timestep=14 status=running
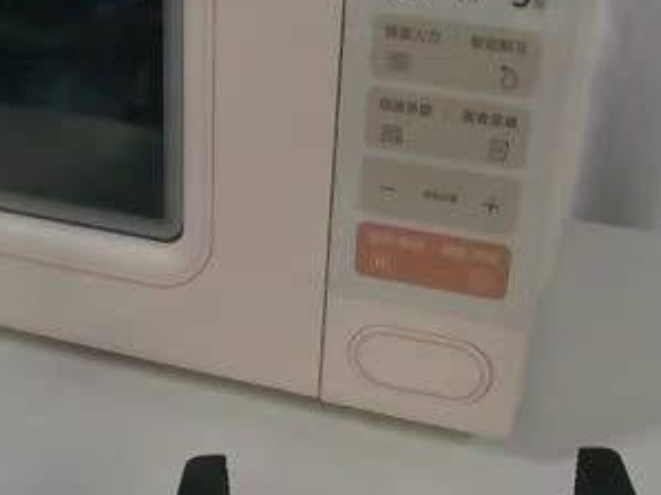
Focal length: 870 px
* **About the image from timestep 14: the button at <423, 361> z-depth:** 0.35 m
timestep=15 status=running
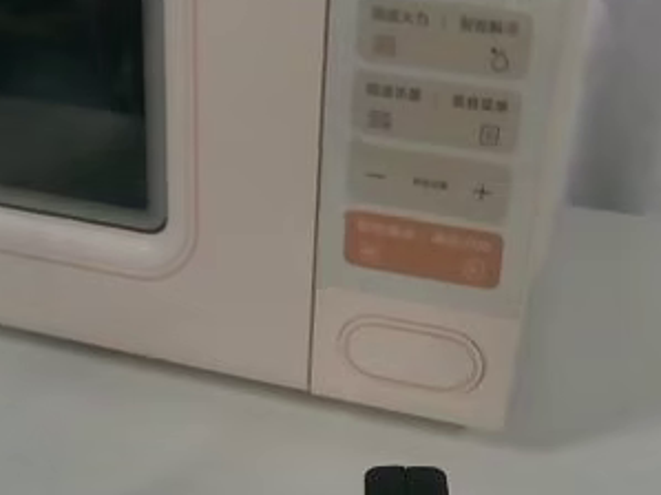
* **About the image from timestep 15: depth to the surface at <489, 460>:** 0.36 m
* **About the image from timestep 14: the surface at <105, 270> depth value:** 0.38 m
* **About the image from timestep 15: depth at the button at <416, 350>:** 0.34 m
